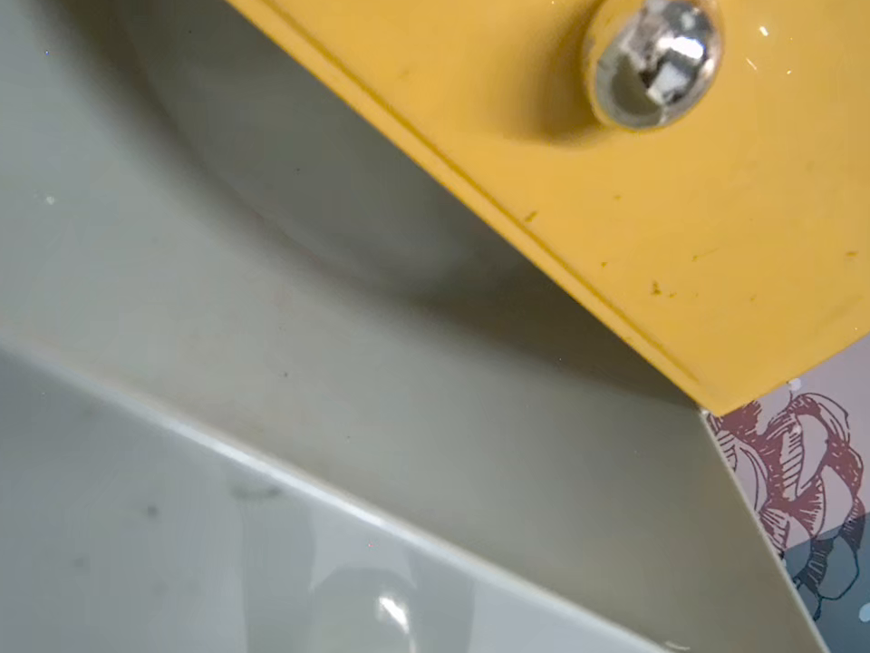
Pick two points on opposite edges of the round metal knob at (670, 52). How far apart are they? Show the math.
True span ≈ 2.1 cm
Edge pixels: (584, 52), (720, 52)
Span in pixels = 720 - 584 = 136 px
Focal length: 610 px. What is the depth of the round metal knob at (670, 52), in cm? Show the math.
Distance from the camera = focal length · true span / span in pixels = 610 · 2.1 / 136 = 9.4 cm
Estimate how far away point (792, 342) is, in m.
0.162
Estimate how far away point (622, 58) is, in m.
0.100
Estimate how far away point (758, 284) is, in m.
0.148
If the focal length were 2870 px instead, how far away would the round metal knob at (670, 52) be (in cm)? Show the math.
Distance from the camera = focal length · true span / span in pixels = 2870 · 2.1 / 136 = 44.3 cm
